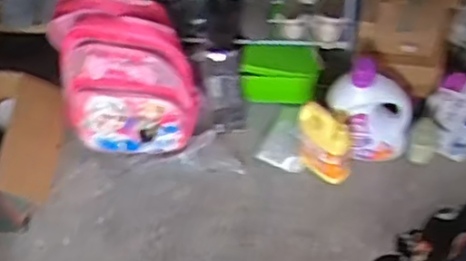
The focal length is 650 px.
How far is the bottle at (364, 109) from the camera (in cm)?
169.8
